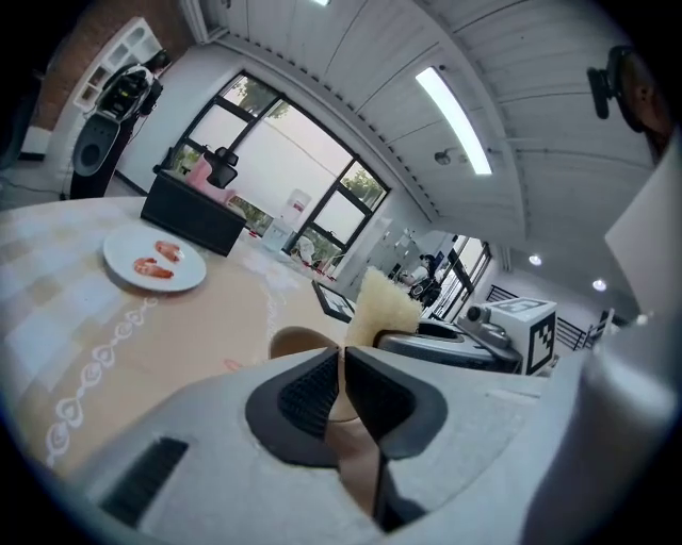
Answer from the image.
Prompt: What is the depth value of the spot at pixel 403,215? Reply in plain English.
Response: Relative to the camera, the spot at pixel 403,215 sits at a depth of 3110 mm.

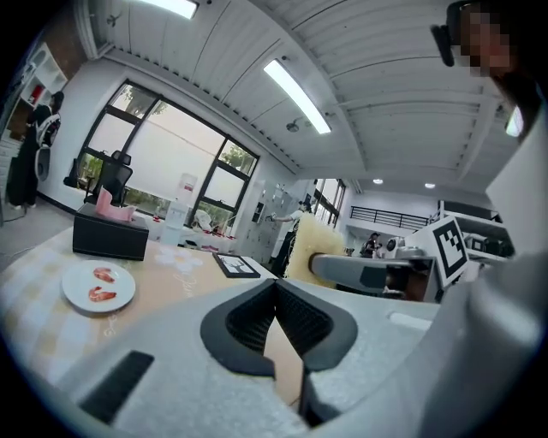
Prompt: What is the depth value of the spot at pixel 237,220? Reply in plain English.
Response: Relative to the camera, the spot at pixel 237,220 sits at a depth of 2988 mm.

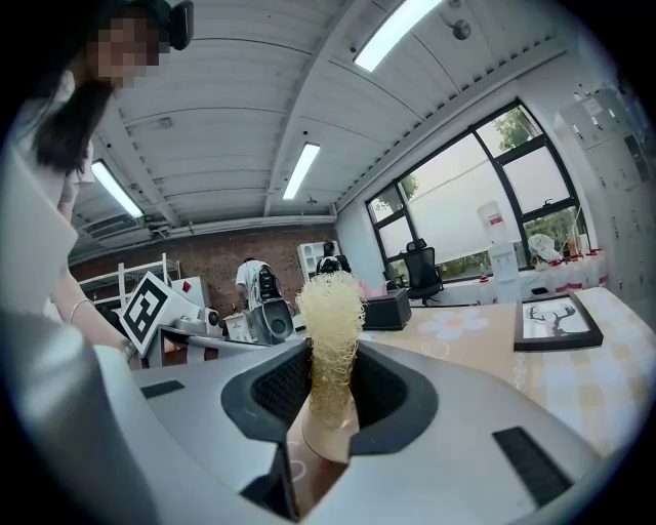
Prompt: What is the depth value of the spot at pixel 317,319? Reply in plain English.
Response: Relative to the camera, the spot at pixel 317,319 sits at a depth of 86 mm.

